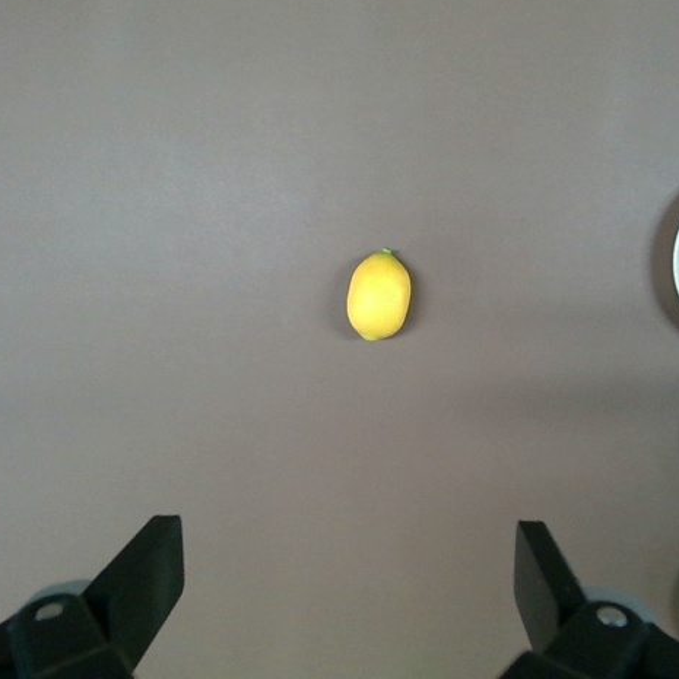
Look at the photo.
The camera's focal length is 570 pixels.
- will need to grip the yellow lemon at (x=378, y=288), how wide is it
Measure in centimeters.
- 6.0 cm
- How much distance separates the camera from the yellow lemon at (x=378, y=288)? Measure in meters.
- 0.548 m
